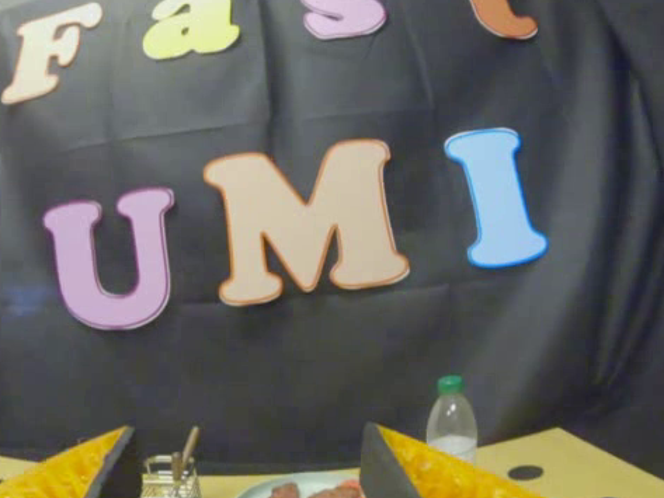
Operator: Between the green cap near (451,385) and the spot at (361,100), which is nearer the lens?
Robot: The green cap near (451,385).
Operator: Give the 3D distance separating the spot at (320,256) and the green cap near (451,385). Round it. Say it as you would aloud.
Robot: Forty-four centimetres.
Operator: If I drew a straight line from the spot at (407,65) to the spot at (41,413), how long would it be? Round it. Say it as you would aloud.
Robot: One hundred twenty-three centimetres.
Operator: What's the distance from my viewpoint to the spot at (587,90)? Round it. Say it as you would aloud.
Robot: Eighty-nine centimetres.
Operator: How far does the camera sit from the spot at (407,65)? Round it. Say it as you would aloud.
Robot: Ninety-six centimetres.
Operator: Not the pixel distance, the real one: how far is the spot at (361,100) from the spot at (518,77)? Round it. Say it as you would aloud.
Robot: Thirty-nine centimetres.
Operator: Depth-wise, the spot at (41,413) or the spot at (518,77): which comes first?
Robot: The spot at (41,413).
